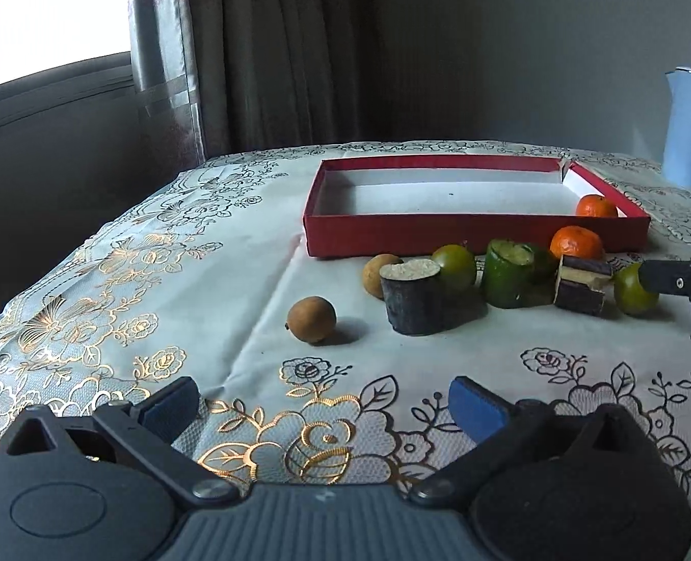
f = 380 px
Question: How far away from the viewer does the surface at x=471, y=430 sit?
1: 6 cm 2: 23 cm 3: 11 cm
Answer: 3

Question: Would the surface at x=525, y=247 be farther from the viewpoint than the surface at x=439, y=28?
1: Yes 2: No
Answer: 2

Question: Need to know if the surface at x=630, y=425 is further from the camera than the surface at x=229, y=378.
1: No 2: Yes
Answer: 1

